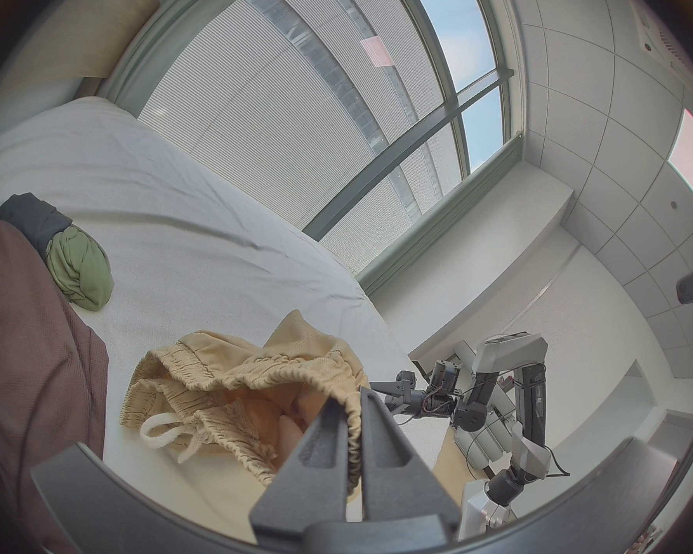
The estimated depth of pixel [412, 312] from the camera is seven feet.
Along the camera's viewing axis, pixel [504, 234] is six feet out.
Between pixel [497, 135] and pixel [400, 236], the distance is six feet.
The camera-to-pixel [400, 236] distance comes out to seven feet.
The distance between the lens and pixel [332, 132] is four feet.
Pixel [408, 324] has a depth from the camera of seven feet.
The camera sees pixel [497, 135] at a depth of five feet.
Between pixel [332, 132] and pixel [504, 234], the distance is six feet.
